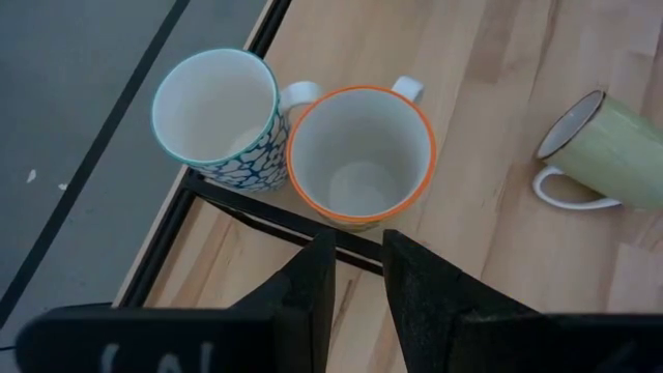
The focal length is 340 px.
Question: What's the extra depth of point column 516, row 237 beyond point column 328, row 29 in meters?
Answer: 0.07

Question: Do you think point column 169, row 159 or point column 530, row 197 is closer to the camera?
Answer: point column 530, row 197

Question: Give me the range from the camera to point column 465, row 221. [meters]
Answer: 0.42

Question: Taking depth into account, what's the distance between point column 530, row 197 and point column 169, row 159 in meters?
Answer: 1.36

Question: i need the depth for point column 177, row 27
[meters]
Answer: 1.58

